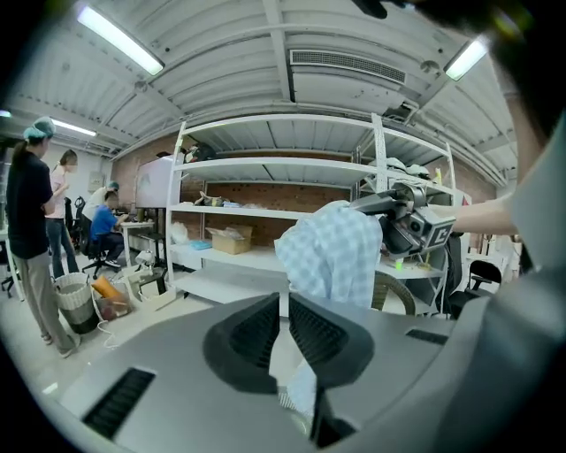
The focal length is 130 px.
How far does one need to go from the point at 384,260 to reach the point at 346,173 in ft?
3.432

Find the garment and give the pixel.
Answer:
[334,252]

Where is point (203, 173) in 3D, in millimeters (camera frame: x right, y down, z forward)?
(-849, -628, 1392)

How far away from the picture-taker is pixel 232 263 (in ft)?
3.612

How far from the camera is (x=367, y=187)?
1.316 m

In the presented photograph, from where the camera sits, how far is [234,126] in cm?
111.1

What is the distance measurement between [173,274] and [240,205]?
1714 mm

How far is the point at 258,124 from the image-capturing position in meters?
1.069

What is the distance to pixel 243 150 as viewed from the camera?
1.632 metres

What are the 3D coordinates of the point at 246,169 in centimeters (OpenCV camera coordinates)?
(-29.2, -56.6, 122.6)

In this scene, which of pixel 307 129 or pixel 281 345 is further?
pixel 307 129

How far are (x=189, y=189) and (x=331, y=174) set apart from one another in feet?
6.798

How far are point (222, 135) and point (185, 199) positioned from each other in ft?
4.110

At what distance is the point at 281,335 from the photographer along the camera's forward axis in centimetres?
95.2

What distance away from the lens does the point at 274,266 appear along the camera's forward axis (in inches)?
41.04

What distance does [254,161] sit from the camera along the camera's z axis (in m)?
1.006

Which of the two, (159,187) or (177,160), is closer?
(177,160)

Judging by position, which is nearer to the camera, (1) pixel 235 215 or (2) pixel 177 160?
(2) pixel 177 160
